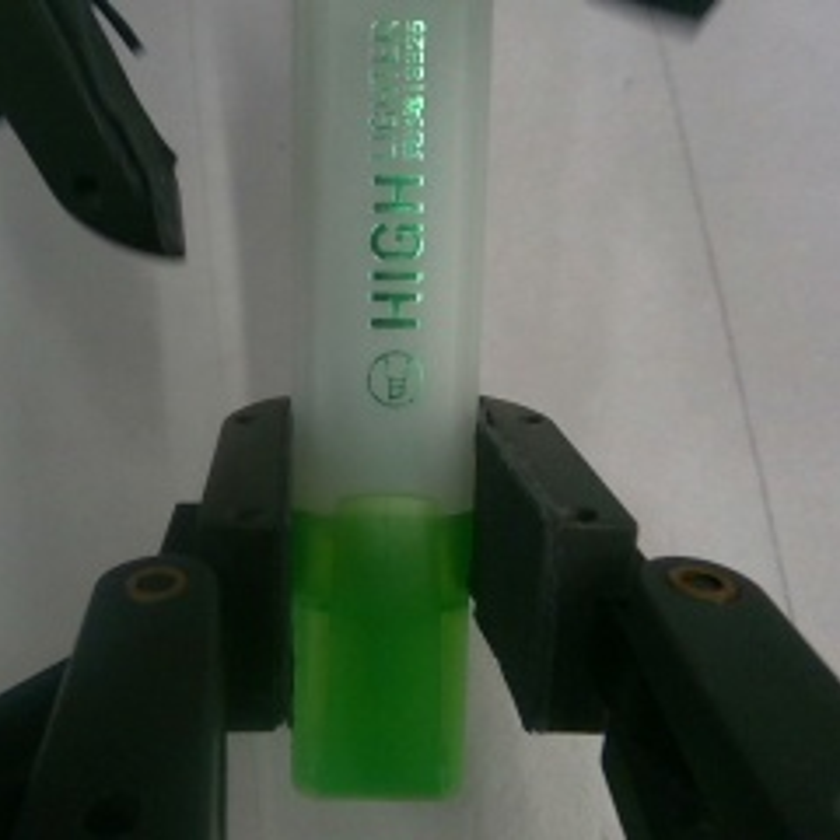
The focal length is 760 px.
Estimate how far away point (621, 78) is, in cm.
14.5
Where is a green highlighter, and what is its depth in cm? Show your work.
Position in the image: (390, 54)
Opposite edges: (295, 399), (474, 399)
Size in the image = 474 − 295 = 179 px
Real size ≈ 1.9 cm
Depth = focal length × real size ÷ size in the image = 760 × 1.9 ÷ 179 = 8.1 cm
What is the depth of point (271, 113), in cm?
15.0
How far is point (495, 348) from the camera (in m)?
0.136
